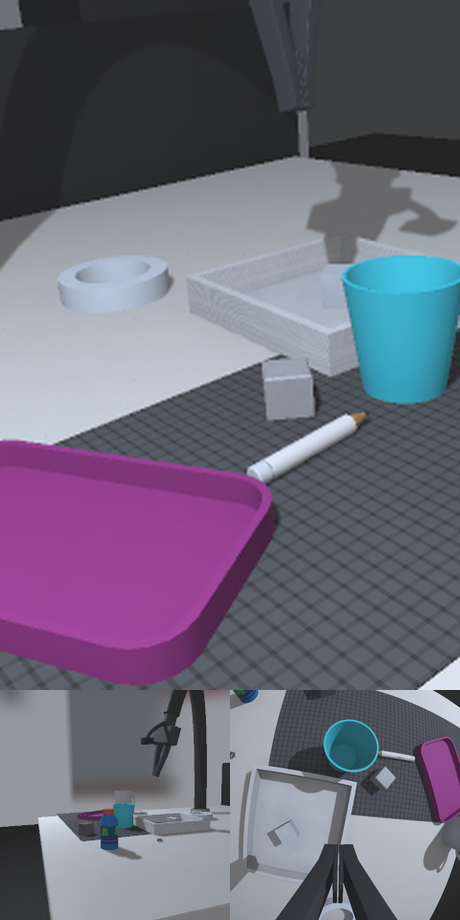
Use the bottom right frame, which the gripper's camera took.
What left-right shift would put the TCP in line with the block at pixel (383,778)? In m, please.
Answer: right: 0.080 m
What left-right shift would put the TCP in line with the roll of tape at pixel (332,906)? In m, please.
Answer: left: 0.014 m
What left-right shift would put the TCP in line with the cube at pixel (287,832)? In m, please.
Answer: left: 0.089 m
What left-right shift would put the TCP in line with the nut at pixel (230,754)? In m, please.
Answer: left: 0.227 m
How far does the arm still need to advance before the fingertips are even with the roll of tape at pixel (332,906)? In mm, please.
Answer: ~115 mm
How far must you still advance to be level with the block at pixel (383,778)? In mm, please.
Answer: ~176 mm
